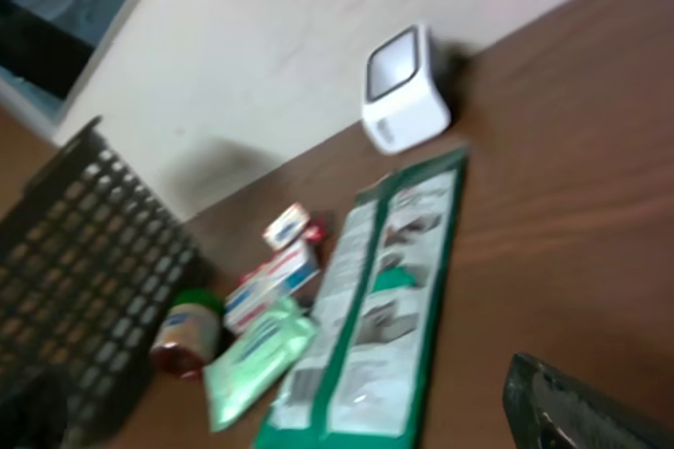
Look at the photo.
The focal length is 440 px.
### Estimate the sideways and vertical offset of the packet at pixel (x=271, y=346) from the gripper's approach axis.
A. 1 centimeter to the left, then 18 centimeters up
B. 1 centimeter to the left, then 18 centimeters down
B.

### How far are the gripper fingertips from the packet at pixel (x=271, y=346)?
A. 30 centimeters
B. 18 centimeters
A.

